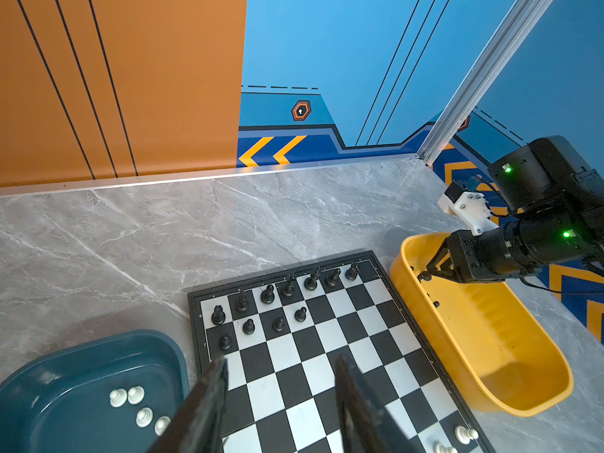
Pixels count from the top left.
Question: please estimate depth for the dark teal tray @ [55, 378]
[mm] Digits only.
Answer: 241

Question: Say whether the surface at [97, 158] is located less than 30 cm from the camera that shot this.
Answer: No.

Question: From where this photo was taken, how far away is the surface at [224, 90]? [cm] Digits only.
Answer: 44.7

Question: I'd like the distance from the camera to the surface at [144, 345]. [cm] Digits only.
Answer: 26.6

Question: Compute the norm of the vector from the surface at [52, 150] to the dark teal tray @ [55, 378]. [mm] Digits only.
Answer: 348

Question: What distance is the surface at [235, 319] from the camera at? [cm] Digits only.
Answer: 33.7

